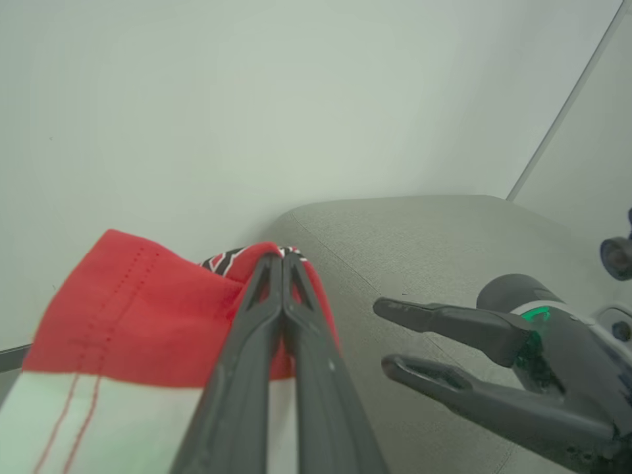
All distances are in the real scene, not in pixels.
est. distance the spot at (x=14, y=37) to the spot at (x=403, y=236):
66.9 centimeters
the spot at (x=410, y=170) vs the spot at (x=14, y=37) closest:
The spot at (x=14, y=37)
the spot at (x=276, y=214) distance from the spot at (x=268, y=79):
28.1 centimeters
true distance the spot at (x=368, y=56) to the spot at (x=410, y=170):
40.5 centimeters
nearer the camera, the spot at (x=268, y=79) or the spot at (x=368, y=56):
The spot at (x=268, y=79)
deeper of the spot at (x=539, y=124) and the spot at (x=403, y=236):
The spot at (x=539, y=124)
